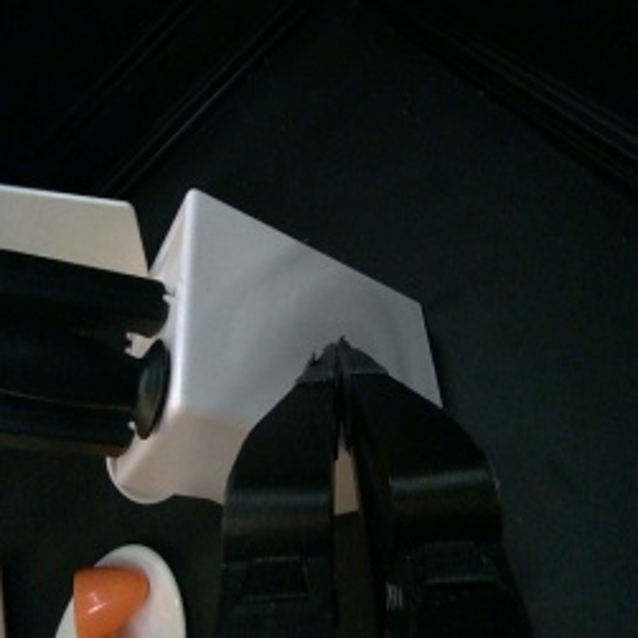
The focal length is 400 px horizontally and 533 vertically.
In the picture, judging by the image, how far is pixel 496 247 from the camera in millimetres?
259

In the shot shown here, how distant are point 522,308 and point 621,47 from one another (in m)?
0.132

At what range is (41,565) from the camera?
1.036 feet

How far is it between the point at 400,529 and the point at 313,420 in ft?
0.095

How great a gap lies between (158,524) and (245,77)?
0.346 metres

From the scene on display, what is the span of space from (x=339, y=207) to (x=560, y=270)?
0.524 feet

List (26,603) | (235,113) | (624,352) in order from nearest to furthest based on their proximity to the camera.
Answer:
(624,352) → (26,603) → (235,113)

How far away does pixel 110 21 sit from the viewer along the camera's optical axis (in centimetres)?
51.9

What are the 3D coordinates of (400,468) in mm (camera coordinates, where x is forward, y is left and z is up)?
(77, -16, -22)

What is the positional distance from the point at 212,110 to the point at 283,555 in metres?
0.431

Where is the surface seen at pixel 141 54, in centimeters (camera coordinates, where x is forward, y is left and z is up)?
(53.0, 23.9, 26.6)

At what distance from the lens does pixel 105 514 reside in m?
0.311

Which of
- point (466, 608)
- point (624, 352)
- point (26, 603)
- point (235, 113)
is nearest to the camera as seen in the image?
point (466, 608)

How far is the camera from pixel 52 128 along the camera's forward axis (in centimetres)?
52.9

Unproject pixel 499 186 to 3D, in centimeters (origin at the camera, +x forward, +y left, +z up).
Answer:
(27.5, -12.5, 6.9)

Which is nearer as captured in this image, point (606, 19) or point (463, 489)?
point (463, 489)

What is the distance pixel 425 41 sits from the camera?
0.352 meters

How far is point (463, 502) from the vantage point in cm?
7.2

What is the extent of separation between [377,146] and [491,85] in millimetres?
93

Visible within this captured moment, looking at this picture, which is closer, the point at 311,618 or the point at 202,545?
the point at 311,618

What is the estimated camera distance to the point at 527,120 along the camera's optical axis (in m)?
0.286

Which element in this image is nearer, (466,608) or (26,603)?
(466,608)

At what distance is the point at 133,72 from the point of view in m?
0.525
